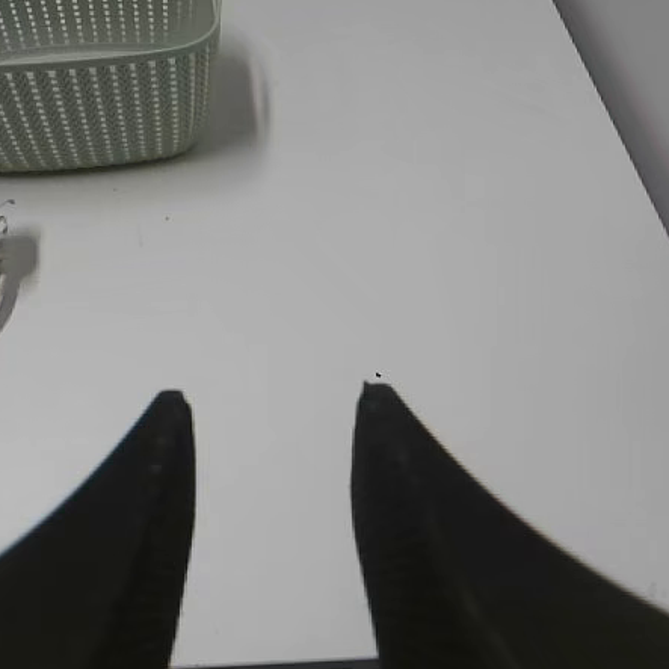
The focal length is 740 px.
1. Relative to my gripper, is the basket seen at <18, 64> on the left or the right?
I'm going with left.
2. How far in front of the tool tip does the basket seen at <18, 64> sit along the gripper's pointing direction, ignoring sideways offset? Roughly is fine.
Estimated 311 mm.
